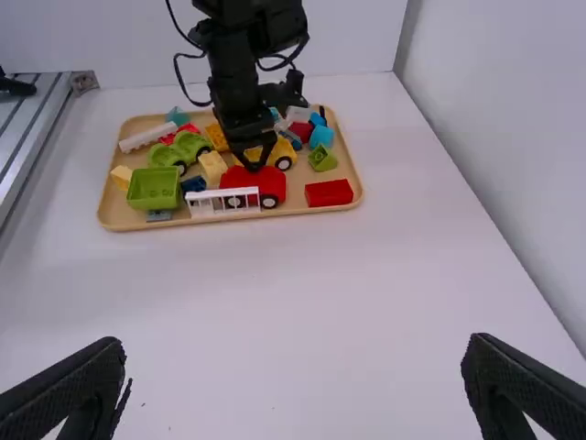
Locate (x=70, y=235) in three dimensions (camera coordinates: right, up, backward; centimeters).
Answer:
(-30.3, -1.5, -48.1)

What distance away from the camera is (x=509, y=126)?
1.656ft

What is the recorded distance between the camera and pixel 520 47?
473 mm

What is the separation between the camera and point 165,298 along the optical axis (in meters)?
0.425

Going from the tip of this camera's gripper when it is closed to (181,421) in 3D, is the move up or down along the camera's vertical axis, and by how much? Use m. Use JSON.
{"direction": "down", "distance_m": 0.153}

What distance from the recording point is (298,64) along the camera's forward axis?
75.5cm

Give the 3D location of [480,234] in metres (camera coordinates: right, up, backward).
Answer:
(0.262, -0.014, -0.503)

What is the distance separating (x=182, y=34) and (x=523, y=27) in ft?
1.702

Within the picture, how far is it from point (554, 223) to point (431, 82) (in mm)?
374

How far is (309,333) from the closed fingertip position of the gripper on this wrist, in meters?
0.319

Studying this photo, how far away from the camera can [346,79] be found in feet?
2.547

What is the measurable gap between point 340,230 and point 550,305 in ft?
0.932

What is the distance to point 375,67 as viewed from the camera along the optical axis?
2.585ft

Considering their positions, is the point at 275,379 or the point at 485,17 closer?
the point at 275,379

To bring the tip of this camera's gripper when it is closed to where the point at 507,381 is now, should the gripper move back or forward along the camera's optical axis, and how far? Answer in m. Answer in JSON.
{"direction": "back", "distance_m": 0.019}

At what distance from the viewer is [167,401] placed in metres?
0.352

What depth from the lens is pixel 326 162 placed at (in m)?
0.562

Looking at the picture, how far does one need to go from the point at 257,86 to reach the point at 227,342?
0.308 meters

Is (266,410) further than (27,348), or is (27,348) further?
(27,348)

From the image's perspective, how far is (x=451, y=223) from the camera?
0.516 metres

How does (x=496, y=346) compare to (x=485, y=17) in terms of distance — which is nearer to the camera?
(x=496, y=346)

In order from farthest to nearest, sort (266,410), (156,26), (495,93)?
1. (156,26)
2. (495,93)
3. (266,410)

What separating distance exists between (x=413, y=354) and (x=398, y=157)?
340 mm

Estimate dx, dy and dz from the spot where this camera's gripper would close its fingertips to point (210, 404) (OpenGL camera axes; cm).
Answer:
(-8.3, -14.2, -25.6)

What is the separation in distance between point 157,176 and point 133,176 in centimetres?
3.1

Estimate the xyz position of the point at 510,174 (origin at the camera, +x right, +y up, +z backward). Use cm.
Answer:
(31.0, 7.1, -51.1)

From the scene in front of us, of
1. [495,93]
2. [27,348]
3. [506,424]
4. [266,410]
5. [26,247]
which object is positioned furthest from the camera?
[495,93]
